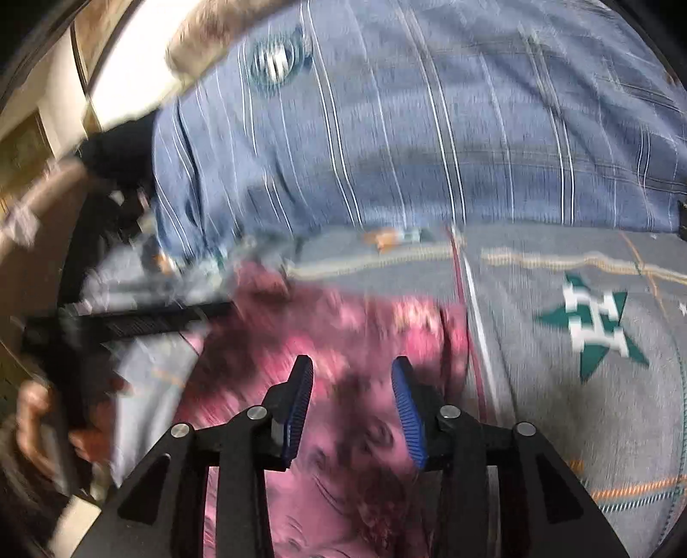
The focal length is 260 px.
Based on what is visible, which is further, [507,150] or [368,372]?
[507,150]

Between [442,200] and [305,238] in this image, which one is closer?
[442,200]

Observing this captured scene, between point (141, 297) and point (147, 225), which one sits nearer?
point (141, 297)

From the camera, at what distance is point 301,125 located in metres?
0.33

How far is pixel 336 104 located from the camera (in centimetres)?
30.3

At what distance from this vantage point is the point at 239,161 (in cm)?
39.9

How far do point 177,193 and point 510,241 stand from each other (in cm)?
62.8

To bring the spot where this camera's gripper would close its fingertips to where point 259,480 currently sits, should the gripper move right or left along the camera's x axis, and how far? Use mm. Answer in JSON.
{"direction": "left", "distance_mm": 23}

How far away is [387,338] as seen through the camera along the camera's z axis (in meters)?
0.18

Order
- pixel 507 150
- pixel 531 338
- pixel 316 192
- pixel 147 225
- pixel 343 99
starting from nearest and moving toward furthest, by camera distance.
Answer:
1. pixel 531 338
2. pixel 507 150
3. pixel 343 99
4. pixel 316 192
5. pixel 147 225

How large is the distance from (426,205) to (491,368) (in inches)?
9.65

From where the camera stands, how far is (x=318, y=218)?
0.39 metres

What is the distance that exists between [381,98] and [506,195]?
20.5 centimetres

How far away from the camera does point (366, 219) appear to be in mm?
368

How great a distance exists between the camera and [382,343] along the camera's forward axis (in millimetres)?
176

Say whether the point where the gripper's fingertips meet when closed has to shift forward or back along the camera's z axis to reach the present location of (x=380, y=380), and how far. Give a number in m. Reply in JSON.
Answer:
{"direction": "forward", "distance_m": 0.026}

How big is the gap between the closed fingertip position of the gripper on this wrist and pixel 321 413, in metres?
0.05

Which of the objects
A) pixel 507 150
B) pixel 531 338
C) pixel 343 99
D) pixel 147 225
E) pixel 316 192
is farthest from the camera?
pixel 147 225

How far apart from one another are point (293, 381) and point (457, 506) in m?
0.07

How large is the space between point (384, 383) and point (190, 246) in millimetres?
526

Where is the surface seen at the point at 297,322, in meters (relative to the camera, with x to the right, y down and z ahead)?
(-0.041, 0.024, 0.212)

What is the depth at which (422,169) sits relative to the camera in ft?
0.99

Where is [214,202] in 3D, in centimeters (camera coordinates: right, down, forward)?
(-26.7, -18.1, 45.7)

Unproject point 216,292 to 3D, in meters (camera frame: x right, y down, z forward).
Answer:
(-0.179, 0.000, 0.330)

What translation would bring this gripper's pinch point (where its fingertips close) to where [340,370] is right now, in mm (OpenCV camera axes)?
(-6, 14, 38)

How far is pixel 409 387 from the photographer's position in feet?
0.30

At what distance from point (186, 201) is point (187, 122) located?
0.19m
